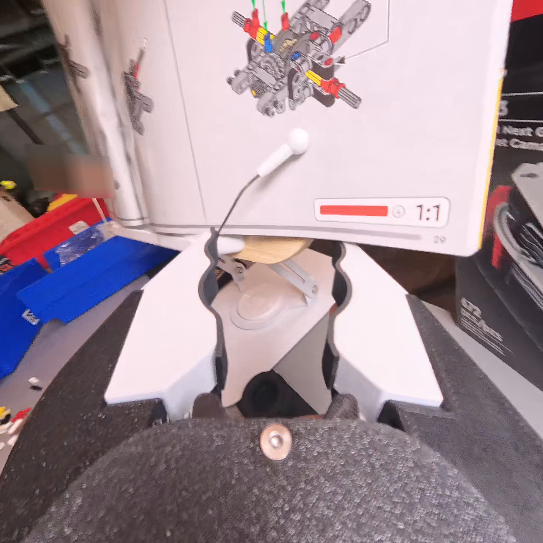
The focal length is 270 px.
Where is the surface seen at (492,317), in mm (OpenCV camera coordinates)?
(154, 31, 184)

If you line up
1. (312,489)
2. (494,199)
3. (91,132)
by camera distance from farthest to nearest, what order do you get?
(91,132) → (494,199) → (312,489)

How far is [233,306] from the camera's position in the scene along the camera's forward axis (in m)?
0.368

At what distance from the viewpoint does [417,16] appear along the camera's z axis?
74 millimetres

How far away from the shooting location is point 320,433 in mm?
52

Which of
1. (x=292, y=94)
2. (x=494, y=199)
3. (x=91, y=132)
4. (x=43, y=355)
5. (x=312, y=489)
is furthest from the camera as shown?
(x=43, y=355)

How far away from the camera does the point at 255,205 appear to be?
138 millimetres

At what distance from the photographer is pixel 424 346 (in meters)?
0.073

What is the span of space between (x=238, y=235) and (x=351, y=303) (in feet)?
0.311

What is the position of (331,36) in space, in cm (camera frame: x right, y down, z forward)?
(2.2, -8.5, 9.0)

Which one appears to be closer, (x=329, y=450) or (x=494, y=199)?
(x=329, y=450)

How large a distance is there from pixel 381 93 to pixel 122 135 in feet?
0.710

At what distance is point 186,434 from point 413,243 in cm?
9.1

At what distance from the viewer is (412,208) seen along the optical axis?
0.093 meters

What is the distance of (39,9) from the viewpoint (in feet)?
12.796

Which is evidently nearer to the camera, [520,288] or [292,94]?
[292,94]

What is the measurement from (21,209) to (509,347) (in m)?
1.542

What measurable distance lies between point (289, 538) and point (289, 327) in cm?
26.6

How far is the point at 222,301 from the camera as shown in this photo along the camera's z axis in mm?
393

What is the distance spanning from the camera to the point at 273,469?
48 mm

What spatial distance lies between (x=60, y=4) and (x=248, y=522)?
31.0 centimetres

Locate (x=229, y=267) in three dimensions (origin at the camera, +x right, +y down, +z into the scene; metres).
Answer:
(-0.062, -0.007, 0.390)

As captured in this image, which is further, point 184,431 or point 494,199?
point 494,199
